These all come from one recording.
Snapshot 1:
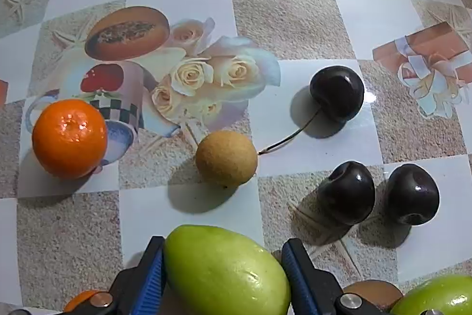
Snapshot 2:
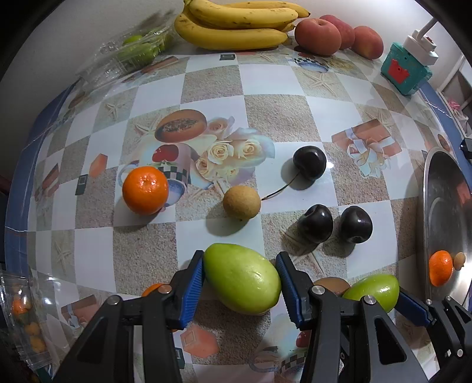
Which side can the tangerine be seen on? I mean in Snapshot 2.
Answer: left
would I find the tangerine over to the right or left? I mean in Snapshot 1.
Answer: left
